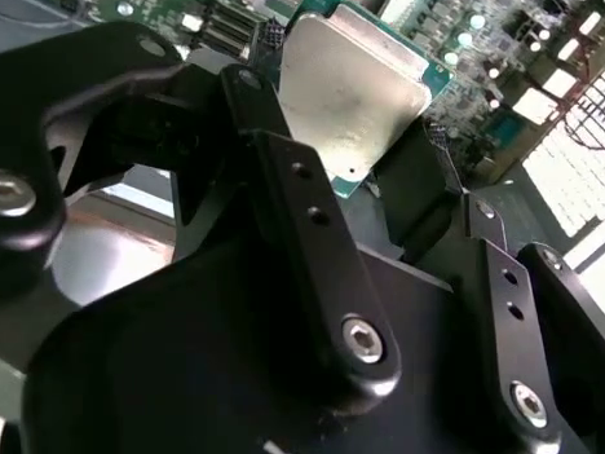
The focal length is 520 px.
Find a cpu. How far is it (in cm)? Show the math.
Pixel: (349, 92)
Edge pixels: (283, 40), (397, 136)
Span in pixels = √((397 - 283)² + (136 - 40)²) = 149 px
Actual span ≈ 4.4 cm
Distance from the camera = focal length × actual span / span in pixels = 520 × 4.4 / 149 = 15.4 cm
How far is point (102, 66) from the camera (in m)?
0.09
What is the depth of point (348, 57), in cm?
14.4
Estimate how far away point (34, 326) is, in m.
0.06
